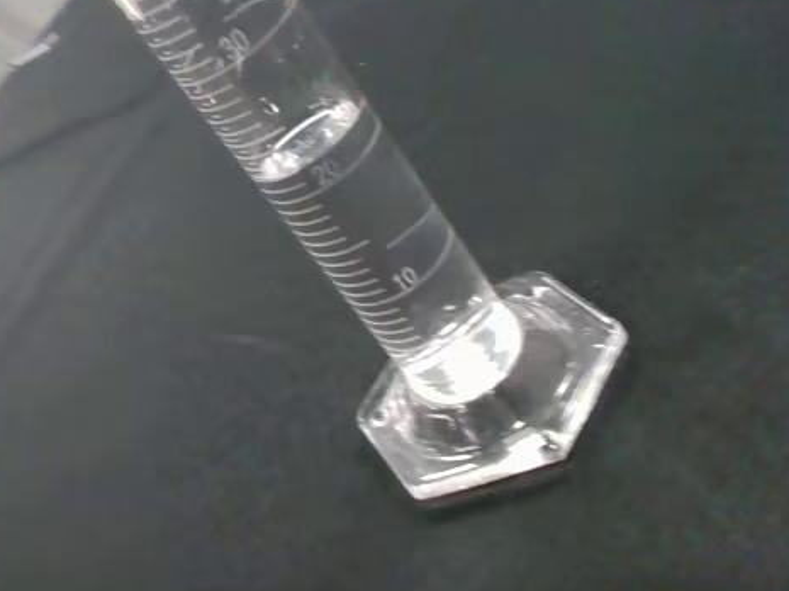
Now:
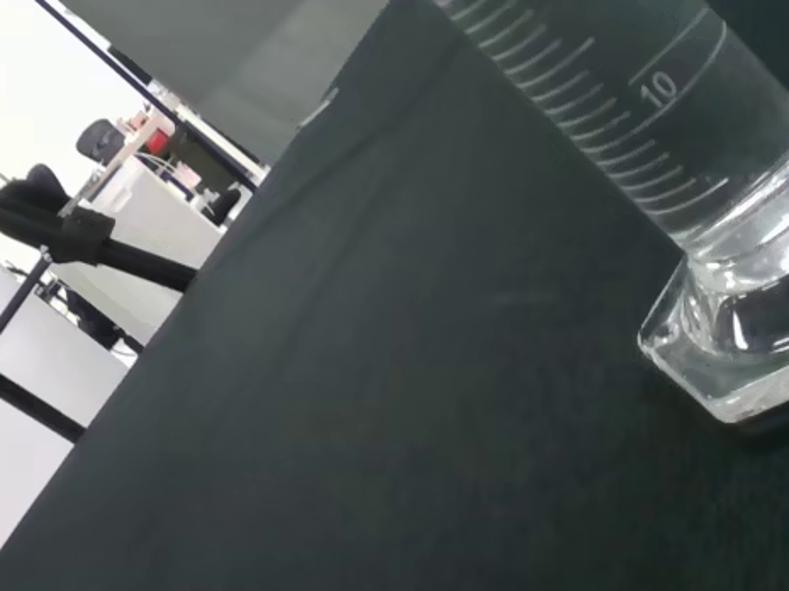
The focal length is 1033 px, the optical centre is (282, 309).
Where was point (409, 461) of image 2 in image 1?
[159, 476]
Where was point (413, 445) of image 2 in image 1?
[162, 462]
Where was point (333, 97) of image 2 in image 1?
[52, 43]
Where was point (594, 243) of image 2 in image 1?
[320, 308]
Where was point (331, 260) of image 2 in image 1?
[65, 243]
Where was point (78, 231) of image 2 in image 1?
out of view
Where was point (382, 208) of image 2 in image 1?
[118, 201]
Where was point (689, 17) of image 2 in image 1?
[430, 228]
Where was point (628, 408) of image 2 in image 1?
[345, 467]
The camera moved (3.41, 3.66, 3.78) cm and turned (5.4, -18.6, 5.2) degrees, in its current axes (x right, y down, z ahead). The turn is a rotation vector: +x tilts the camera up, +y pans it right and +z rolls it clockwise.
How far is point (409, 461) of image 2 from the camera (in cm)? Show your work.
Match in image 1: (159, 476)
Lens distortion: small
Corrected for the turn = (159, 476) rotated by (-5.4, 18.6, -5.2) degrees = (520, 577)
Shift in y = 577 - 461 = 116 px
Pixels from centre = 577 - 309 = 268 px
Depth = (focal length × move down - pixels from centre × move ahead) / shift = (1033 × 3.66 - 268 × 3.78) / 116 = (3780.78 - 1013.04) / 116 = 2767.74 / 116 = 23.9 cm
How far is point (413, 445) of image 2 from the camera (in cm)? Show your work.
Match in image 1: (162, 462)
Lens distortion: small
Corrected for the turn = (162, 462) rotated by (-5.4, 18.6, -5.2) degrees = (522, 563)
Shift in y = 563 - 445 = 118 px
Pixels from centre = 563 - 309 = 254 px
Depth = (focal length × move down - pixels from centre × move ahead) / shift = (1033 × 3.66 - 254 × 3.78) / 118 = (3780.78 - 960.12) / 118 = 2820.66 / 118 = 23.9 cm
